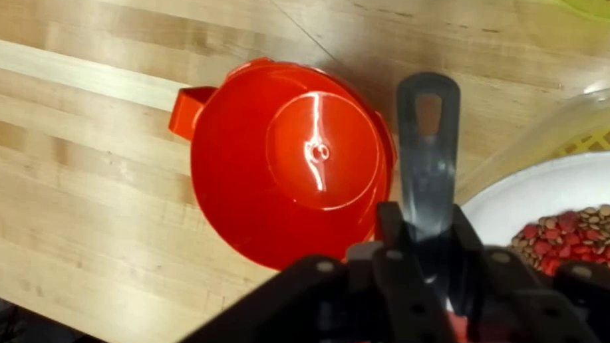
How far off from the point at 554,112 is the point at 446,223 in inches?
8.66

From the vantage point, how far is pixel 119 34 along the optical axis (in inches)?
16.90

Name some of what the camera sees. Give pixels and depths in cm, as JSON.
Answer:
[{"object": "larger red cup", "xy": [242, 174], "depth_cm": 37.3}, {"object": "white bowl", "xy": [547, 184], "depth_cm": 22.0}]

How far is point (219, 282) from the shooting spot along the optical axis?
44.4 centimetres

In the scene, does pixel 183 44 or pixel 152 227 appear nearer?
pixel 183 44

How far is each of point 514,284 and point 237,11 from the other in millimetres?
332

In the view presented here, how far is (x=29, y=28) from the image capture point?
1.507 ft

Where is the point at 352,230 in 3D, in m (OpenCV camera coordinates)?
(0.034, 0.042, 0.344)

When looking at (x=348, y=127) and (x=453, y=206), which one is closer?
(x=453, y=206)

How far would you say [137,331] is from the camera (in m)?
0.49

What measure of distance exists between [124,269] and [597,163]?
42.1cm

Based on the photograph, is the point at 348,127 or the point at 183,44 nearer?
the point at 348,127

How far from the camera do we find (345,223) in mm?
361

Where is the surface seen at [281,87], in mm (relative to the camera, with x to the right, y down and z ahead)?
(-16, -61, 356)

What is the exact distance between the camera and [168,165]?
0.44 metres

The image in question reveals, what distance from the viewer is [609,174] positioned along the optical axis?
20.7cm

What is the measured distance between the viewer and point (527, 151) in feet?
1.06

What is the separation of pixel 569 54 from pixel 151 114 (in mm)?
330
